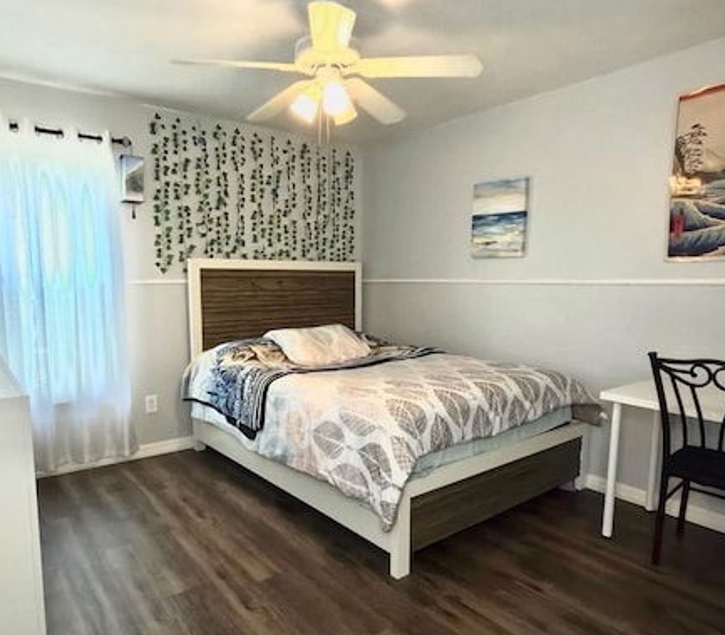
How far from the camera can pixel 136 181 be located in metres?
3.48

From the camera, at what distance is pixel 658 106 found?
9.68 feet

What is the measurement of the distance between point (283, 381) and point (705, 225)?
2.29 meters

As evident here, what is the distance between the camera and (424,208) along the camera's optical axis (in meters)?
4.24

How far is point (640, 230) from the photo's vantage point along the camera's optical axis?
9.94 ft

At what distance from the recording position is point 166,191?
3683 mm

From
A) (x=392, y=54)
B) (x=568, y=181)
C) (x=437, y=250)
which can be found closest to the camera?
(x=392, y=54)

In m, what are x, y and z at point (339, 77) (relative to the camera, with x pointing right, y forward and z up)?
(-0.10, 2.24, 0.97)

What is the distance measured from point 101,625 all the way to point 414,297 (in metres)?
3.12

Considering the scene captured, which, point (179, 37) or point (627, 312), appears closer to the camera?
point (179, 37)

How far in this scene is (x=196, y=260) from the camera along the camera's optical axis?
376 cm

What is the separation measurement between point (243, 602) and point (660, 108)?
314cm

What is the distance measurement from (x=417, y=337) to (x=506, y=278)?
0.95 meters

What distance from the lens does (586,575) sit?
7.55ft

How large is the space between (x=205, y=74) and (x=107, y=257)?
1.28m

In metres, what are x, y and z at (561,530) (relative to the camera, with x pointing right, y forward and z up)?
(1.01, 2.72, -1.09)

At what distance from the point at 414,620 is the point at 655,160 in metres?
2.60

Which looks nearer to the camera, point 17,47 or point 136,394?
point 17,47

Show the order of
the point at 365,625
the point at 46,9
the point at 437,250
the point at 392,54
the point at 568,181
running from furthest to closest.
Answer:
the point at 437,250
the point at 568,181
the point at 392,54
the point at 46,9
the point at 365,625

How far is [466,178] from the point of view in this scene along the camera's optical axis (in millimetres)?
3912

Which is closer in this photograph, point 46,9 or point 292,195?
point 46,9

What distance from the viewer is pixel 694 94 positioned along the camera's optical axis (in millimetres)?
2819

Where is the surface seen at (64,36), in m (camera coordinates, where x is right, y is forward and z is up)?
(-1.42, 2.56, 1.33)
